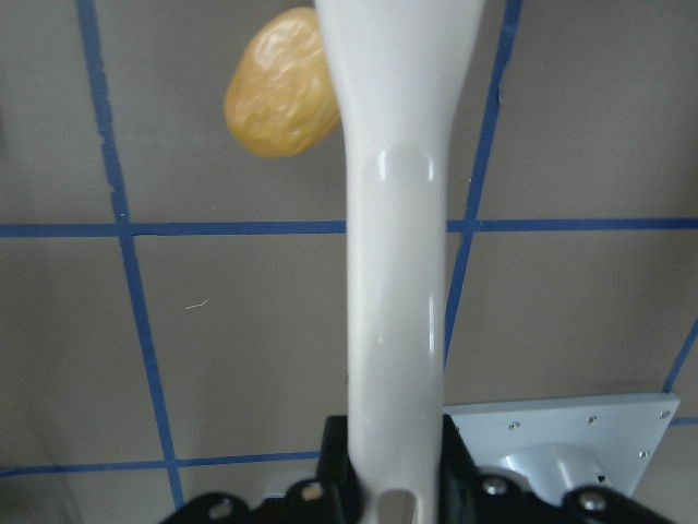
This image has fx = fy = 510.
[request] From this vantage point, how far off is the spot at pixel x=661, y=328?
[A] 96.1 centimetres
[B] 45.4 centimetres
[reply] B
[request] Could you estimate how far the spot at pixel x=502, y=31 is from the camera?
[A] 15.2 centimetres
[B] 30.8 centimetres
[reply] B
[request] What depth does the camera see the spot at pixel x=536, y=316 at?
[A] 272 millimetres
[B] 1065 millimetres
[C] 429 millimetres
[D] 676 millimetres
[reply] C
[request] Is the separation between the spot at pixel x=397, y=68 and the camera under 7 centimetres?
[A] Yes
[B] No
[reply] B
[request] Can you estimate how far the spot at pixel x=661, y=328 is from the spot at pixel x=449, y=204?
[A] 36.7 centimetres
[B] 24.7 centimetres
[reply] B
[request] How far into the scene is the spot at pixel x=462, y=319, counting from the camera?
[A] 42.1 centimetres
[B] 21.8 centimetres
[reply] A
